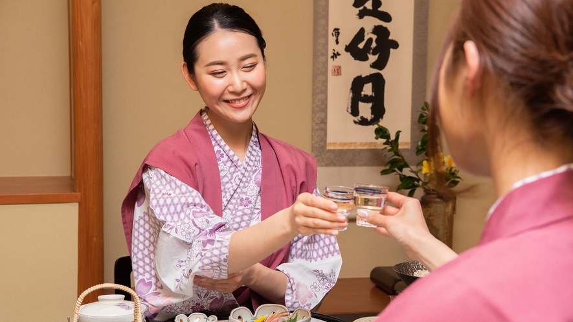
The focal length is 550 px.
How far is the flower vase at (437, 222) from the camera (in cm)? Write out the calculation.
Edge pixels: (455, 196), (450, 247)
Actual size ≈ 27.6 cm
Size in pixels = √((455 - 450)² + (247 - 196)²) = 51 px
Distance from the camera = focal length × actual size / size in pixels = 550 × 27.6 / 51 = 297.6 cm
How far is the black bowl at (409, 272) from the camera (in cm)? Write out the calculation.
Edge pixels: (399, 278), (420, 262)
Actual size ≈ 8.2 cm
Size in pixels = √((420 - 399)² + (278 - 262)²) = 26 px
Distance from the camera = focal length × actual size / size in pixels = 550 × 8.2 / 26 = 173.5 cm
